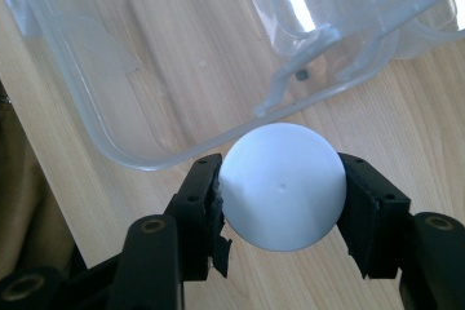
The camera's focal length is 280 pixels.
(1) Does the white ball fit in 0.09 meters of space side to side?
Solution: yes
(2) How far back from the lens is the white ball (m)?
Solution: around 0.084 meters
